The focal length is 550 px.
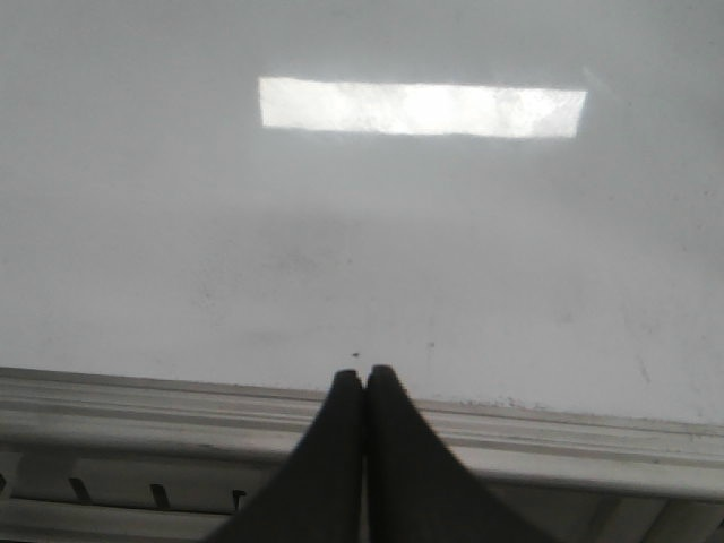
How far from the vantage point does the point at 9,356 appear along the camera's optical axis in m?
0.16

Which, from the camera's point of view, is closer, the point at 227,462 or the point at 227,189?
the point at 227,462

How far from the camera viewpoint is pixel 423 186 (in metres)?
0.18

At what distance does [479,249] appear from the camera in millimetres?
183

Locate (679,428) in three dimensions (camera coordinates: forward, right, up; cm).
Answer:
(16.3, 9.1, -4.9)

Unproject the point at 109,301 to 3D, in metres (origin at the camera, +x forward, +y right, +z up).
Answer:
(0.175, -0.081, -0.013)

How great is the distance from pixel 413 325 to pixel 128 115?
0.12m

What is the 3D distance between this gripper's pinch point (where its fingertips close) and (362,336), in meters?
0.06

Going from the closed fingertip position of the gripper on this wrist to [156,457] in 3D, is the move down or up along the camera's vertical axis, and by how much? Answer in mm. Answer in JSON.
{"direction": "down", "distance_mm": 21}

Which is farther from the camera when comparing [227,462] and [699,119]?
[699,119]

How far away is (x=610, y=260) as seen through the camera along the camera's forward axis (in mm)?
185

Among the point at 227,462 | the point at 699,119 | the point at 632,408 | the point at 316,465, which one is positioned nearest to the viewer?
the point at 316,465

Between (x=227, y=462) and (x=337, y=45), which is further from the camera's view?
(x=337, y=45)

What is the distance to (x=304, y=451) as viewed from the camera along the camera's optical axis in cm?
8.2

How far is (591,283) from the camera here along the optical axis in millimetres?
184

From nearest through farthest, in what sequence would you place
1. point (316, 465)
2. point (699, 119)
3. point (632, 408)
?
point (316, 465) < point (632, 408) < point (699, 119)

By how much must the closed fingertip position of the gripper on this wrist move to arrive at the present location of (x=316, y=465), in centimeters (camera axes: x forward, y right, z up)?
(-3.9, -0.8, 0.3)

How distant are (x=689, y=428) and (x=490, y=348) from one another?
60 millimetres

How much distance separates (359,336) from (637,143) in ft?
0.38

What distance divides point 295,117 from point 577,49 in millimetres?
100

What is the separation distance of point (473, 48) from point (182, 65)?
0.321 feet

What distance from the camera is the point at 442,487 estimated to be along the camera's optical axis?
72 mm

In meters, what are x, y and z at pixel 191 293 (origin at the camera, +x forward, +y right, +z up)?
(0.177, -0.056, -0.011)

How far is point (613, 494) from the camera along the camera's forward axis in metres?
0.15

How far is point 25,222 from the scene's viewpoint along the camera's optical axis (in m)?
0.18

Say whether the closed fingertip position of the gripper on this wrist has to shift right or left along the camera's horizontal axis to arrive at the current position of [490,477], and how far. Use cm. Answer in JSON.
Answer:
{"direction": "right", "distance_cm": 3.2}

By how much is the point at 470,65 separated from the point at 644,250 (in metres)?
0.09
